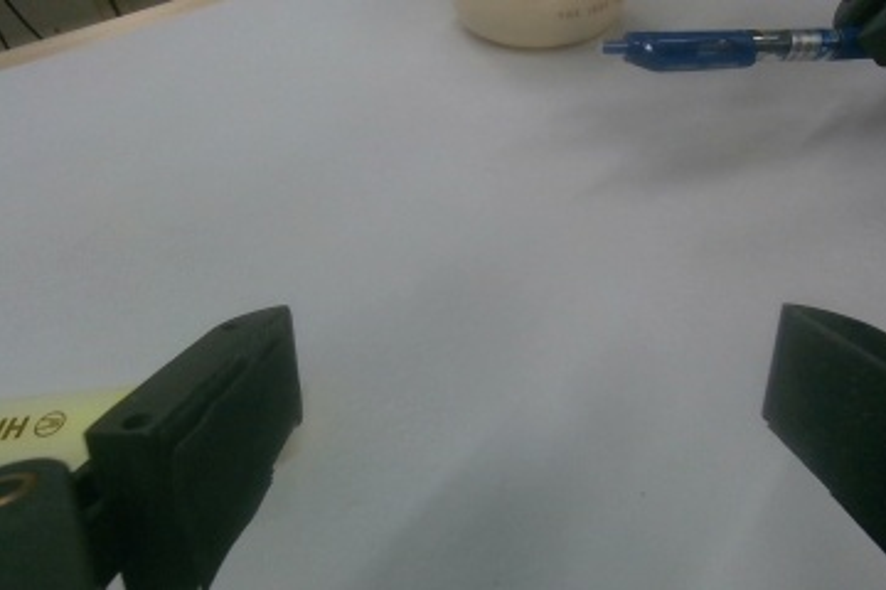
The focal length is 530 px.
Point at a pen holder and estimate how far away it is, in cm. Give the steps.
Pixel: (518, 23)
Endpoints: (466, 24), (609, 24)
Span in the image = 609 - 466 = 143 px
True span ≈ 8.0 cm
Distance from the camera = focal length · true span / span in the image = 530 · 8.0 / 143 = 29.7 cm
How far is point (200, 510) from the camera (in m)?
0.065
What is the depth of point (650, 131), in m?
0.241
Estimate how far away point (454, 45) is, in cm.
30.7
